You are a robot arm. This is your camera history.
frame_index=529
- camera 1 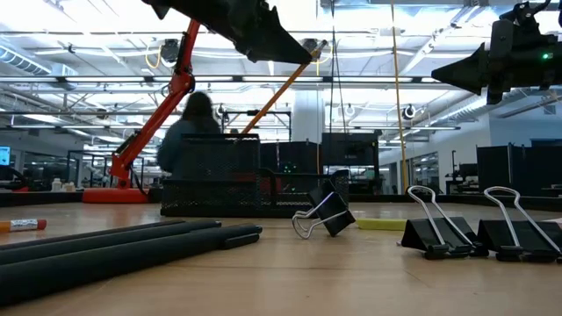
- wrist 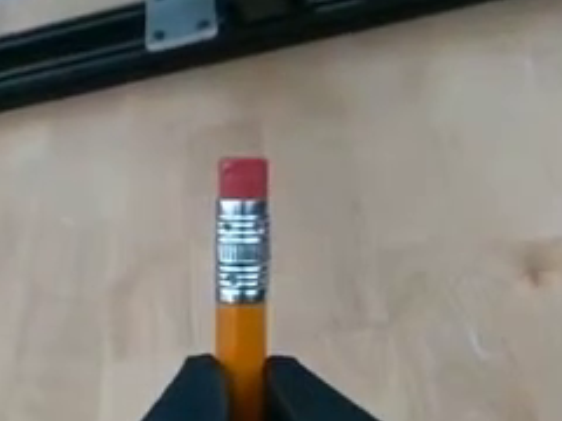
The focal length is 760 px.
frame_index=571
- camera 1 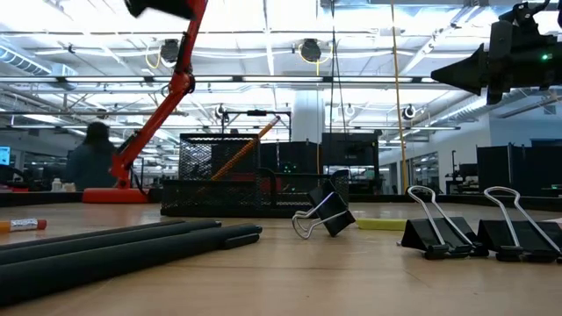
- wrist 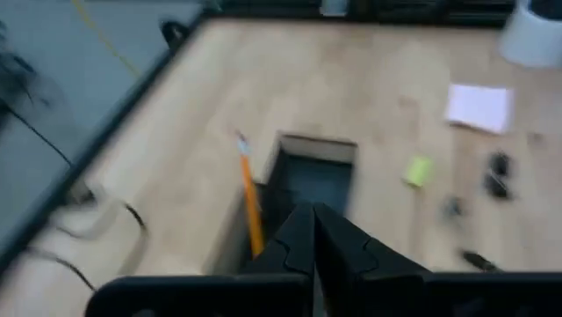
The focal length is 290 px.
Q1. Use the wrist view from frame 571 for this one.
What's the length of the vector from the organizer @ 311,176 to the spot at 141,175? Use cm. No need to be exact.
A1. Roughly 26 cm.

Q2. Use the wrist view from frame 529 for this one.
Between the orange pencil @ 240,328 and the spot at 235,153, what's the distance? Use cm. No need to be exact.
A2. Roughly 35 cm.

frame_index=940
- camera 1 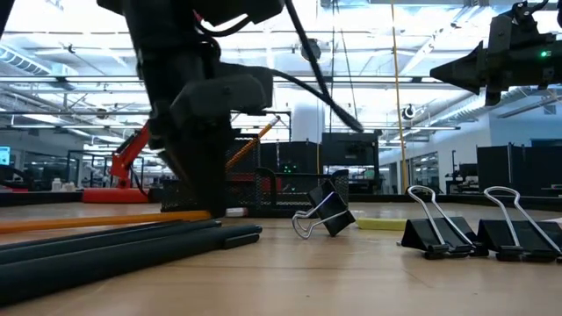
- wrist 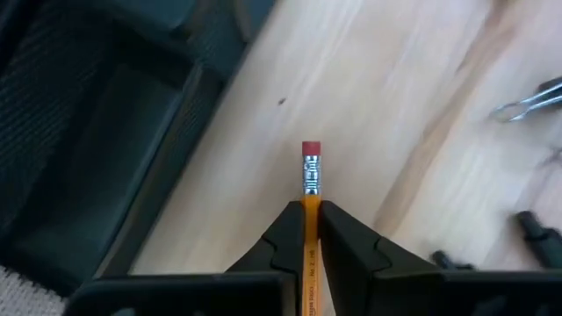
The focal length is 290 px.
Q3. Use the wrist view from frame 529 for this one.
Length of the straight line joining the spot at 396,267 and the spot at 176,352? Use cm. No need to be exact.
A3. Roughly 11 cm.

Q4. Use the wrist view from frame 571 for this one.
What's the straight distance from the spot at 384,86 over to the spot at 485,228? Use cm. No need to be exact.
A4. Roughly 26 cm.

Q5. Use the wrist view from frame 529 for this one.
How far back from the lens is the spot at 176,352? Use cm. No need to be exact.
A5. Roughly 36 cm.

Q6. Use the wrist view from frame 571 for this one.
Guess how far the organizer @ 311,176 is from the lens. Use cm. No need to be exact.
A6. Roughly 39 cm.

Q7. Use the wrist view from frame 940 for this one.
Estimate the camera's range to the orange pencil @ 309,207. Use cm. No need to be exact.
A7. Roughly 10 cm.

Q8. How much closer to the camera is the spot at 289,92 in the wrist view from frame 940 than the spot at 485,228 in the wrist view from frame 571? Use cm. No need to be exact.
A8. 21 cm.

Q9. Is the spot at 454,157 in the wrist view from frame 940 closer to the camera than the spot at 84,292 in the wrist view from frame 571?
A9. Yes.

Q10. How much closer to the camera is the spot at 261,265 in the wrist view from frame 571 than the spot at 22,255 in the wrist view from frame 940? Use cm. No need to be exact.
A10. 5 cm.

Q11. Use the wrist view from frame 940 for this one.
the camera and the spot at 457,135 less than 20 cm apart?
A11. Yes.

